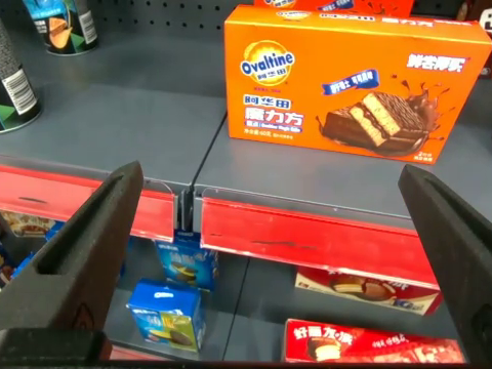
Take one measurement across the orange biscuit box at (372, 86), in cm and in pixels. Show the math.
True size ≈ 17.2 cm
Edge pixels: (227, 76), (468, 94)
Size in the image = √((468 − 227)² + (94 − 76)²) = 242 px
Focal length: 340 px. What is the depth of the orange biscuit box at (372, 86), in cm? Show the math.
Depth = focal length × true size ÷ size in the image = 340 × 17.2 ÷ 242 = 24.2 cm
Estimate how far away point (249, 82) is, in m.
0.26
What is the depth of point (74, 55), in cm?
43.0
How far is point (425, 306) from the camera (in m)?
0.57
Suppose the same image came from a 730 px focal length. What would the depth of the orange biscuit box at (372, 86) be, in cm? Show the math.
Depth = focal length × true size ÷ size in the image = 730 × 17.2 ÷ 242 = 51.9 cm
